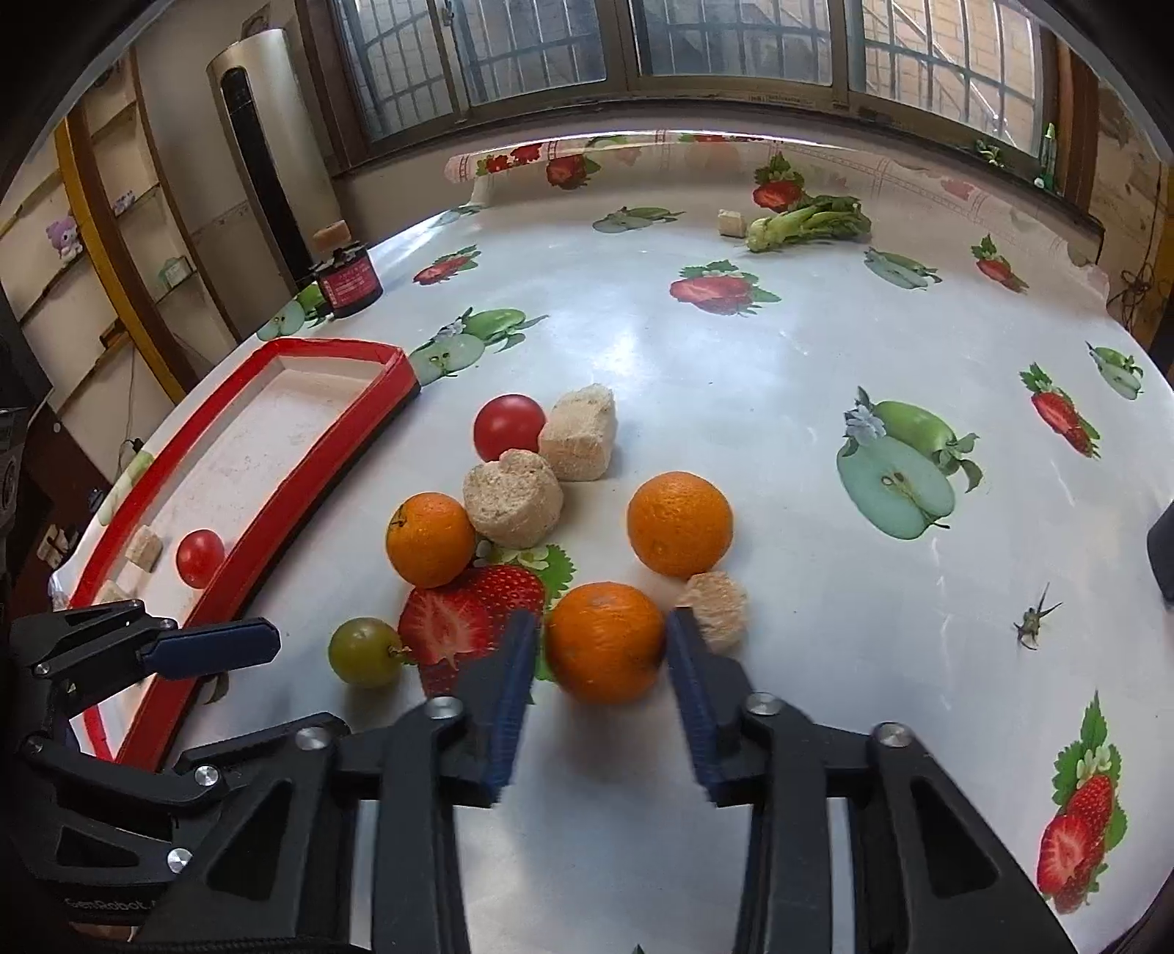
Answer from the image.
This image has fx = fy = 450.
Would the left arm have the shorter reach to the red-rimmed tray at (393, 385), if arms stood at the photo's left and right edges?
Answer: Yes.
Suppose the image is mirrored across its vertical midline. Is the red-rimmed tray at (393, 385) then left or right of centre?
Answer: Right.
